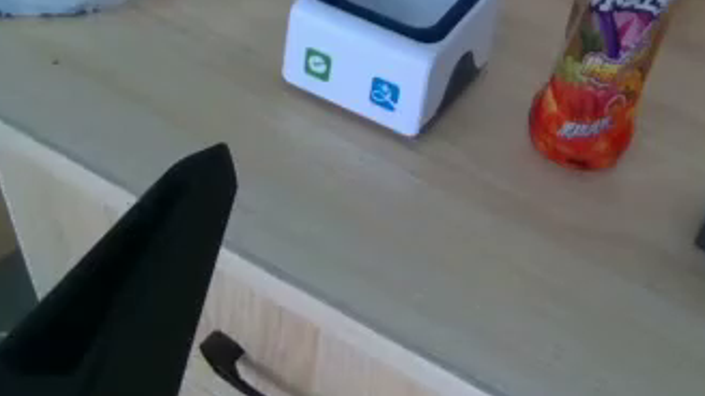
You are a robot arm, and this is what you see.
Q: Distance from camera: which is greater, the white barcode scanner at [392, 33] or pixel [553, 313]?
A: The white barcode scanner at [392, 33] is further away.
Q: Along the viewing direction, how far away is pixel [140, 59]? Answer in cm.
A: Pixel [140, 59] sits about 46.8 cm away.
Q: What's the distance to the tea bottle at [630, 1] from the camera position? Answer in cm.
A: Maybe 33.6 cm.
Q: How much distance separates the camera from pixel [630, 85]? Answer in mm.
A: It's roughly 376 mm from the lens.
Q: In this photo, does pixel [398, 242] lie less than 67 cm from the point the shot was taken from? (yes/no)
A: Yes.
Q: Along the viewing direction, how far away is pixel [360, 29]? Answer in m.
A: The depth is 0.404 m.
